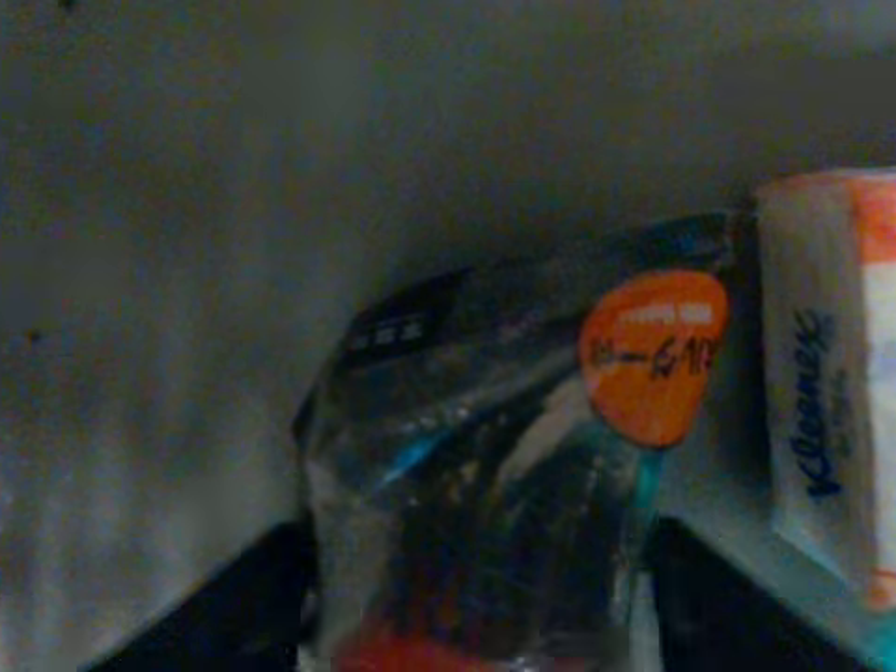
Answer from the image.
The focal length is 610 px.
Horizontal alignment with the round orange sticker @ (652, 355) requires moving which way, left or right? Right!
